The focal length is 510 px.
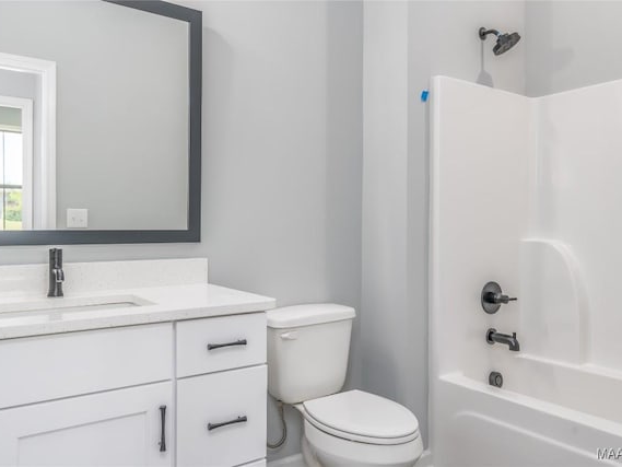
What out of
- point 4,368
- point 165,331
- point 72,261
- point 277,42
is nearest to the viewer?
point 4,368

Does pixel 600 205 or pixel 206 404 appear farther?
pixel 600 205

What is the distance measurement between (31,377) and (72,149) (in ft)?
2.63

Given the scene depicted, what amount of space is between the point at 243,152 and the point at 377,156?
2.05 feet

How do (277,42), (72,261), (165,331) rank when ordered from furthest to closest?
(277,42) → (72,261) → (165,331)

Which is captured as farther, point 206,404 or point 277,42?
point 277,42

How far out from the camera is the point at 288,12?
2154mm

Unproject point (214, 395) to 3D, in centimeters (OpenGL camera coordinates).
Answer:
(-27, -45, -142)

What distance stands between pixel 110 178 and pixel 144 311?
0.62 meters

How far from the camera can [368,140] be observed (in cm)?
235

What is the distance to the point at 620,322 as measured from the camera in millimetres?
2180

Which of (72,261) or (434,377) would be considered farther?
(434,377)

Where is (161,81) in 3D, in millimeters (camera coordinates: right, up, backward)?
(-533, 542, -1837)

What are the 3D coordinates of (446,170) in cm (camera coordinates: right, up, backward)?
(58, 27, -219)

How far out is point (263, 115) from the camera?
6.83 ft

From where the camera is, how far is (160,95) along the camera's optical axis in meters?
1.84

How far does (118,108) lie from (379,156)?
43.3 inches

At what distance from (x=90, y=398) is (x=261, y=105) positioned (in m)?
1.28

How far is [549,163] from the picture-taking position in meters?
2.47

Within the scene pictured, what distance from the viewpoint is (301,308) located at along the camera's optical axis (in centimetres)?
207

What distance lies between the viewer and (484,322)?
7.60ft

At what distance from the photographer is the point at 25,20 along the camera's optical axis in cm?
160

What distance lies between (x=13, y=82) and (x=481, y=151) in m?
1.84
